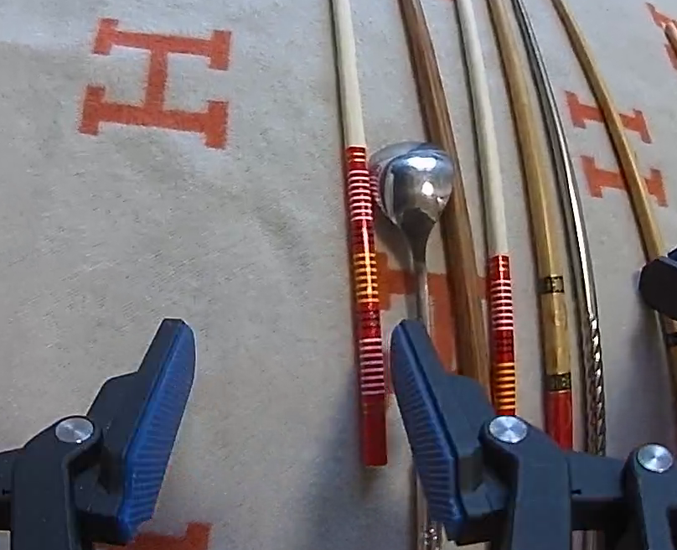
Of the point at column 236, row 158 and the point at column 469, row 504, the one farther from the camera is the point at column 236, row 158.
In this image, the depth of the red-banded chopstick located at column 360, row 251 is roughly 142mm.
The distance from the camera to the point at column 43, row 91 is 133mm.
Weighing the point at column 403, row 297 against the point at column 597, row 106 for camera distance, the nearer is the point at column 403, row 297.
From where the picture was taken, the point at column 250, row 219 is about 140mm away.
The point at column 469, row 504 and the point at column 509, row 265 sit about 91mm from each other.
